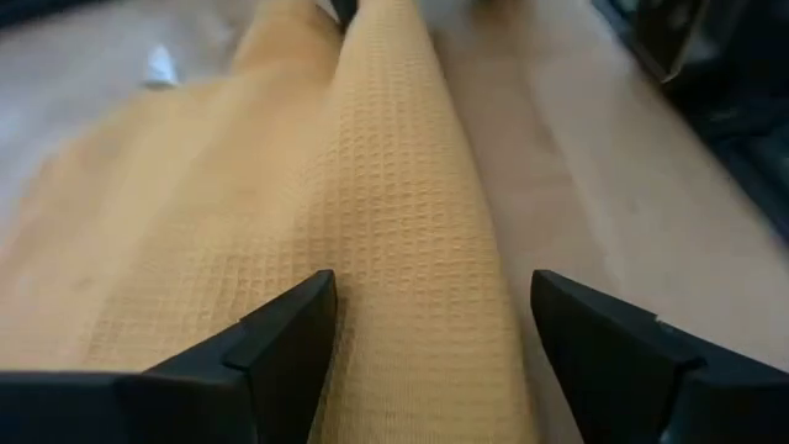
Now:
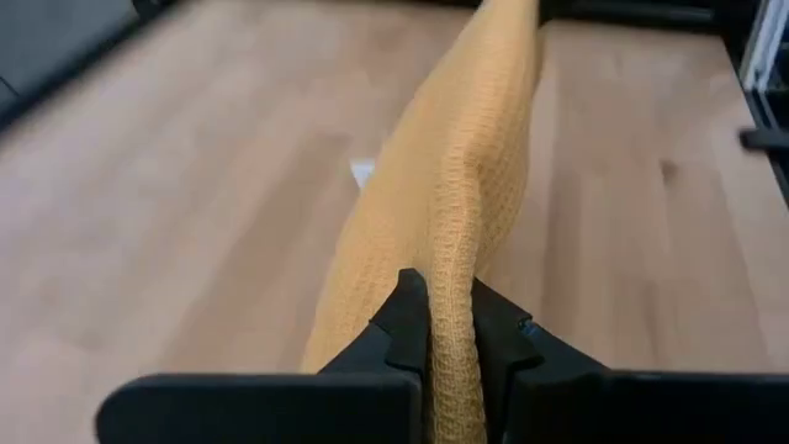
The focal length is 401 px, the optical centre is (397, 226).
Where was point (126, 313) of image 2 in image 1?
out of view
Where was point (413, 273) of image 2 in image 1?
on the gripper
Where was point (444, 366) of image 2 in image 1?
moved
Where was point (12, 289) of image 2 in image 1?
out of view
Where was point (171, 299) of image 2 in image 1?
out of view
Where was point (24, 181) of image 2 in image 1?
out of view
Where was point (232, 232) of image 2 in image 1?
out of view
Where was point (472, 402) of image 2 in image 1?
on the gripper
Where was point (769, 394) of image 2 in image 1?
on the gripper
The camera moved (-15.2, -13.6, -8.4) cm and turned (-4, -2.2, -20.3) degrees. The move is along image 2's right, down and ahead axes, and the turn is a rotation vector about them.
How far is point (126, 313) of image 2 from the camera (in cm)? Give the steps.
In image 1: out of view, so can't triangulate
Depth by eye ≈ 29.3 cm
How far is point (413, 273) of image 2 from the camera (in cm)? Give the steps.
In image 1: it moves with the camera, so can't triangulate
Depth by eye ≈ 10.2 cm
